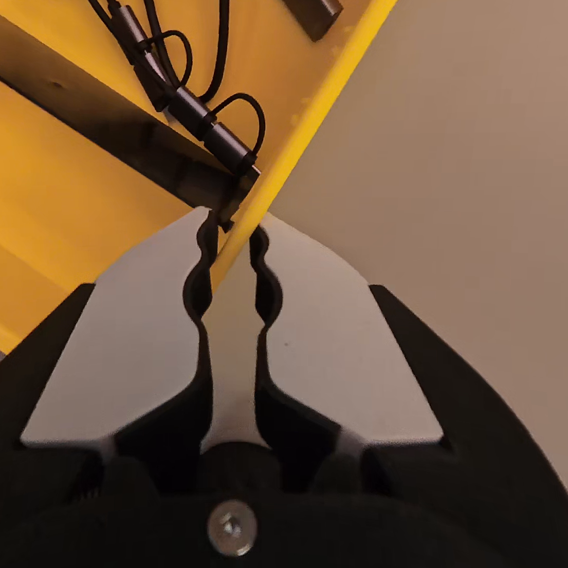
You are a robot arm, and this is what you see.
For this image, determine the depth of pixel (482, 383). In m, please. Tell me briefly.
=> The depth is 0.080m.
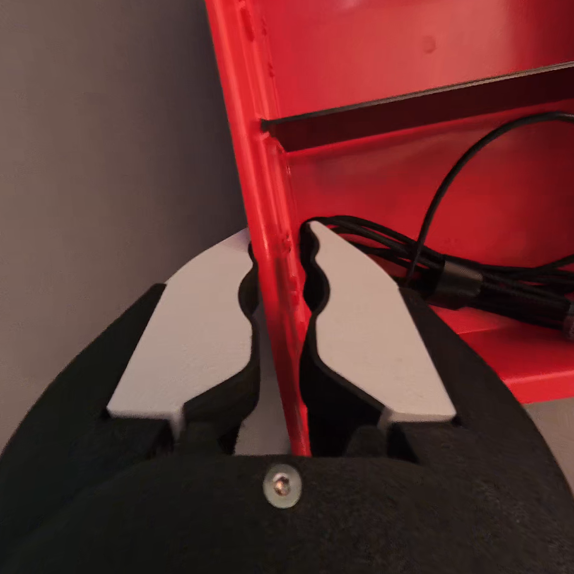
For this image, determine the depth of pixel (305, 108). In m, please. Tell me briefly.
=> The depth is 0.180m.
